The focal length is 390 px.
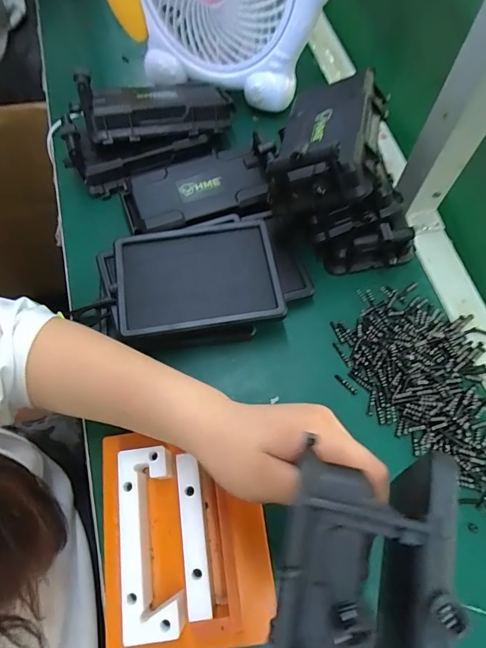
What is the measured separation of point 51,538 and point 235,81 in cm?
55.3

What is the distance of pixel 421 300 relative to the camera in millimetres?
431

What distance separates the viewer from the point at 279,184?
38.3cm

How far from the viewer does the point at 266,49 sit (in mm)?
496

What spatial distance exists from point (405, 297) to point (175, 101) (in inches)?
14.21

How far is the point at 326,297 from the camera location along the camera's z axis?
439 mm

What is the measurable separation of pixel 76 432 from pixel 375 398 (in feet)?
1.255

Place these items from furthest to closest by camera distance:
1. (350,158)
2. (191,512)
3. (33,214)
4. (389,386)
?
(33,214), (389,386), (350,158), (191,512)

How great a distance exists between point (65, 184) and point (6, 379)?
31.4 cm

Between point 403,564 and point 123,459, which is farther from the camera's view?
point 123,459

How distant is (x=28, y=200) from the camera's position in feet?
2.954

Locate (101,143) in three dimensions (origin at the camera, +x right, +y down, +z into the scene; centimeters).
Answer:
(-16.9, -21.2, 47.3)

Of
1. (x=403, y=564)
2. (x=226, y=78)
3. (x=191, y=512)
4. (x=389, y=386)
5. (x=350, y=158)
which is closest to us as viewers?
(x=403, y=564)

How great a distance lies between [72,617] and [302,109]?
52.7 centimetres

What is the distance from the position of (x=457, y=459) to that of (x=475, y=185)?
490 millimetres

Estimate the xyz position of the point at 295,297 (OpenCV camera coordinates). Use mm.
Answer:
(55, -26, 418)

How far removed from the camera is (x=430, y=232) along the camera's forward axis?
476 mm

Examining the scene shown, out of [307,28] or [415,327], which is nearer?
[415,327]

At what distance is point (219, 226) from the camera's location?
432 mm

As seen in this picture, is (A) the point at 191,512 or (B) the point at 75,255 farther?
(B) the point at 75,255

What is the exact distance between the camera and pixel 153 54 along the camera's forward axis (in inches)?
22.00

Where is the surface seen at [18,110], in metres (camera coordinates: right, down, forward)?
(-0.411, -0.385, 0.724)

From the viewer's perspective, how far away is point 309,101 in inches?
17.52
